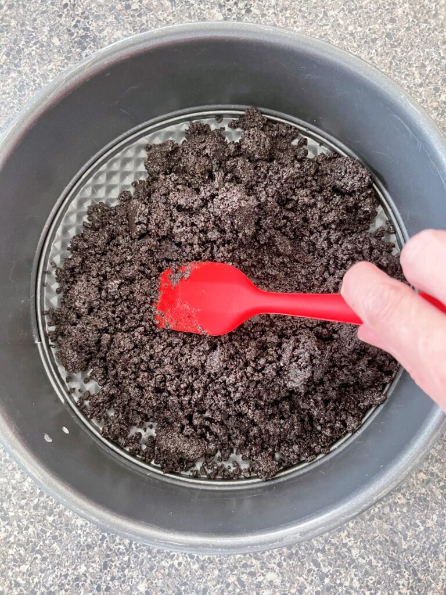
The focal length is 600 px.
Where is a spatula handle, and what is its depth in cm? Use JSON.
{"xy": [310, 305], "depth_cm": 31.5}
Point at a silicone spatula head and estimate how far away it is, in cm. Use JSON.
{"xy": [205, 298], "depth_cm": 35.0}
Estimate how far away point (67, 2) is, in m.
0.409
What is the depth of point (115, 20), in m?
0.407
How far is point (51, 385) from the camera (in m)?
0.381
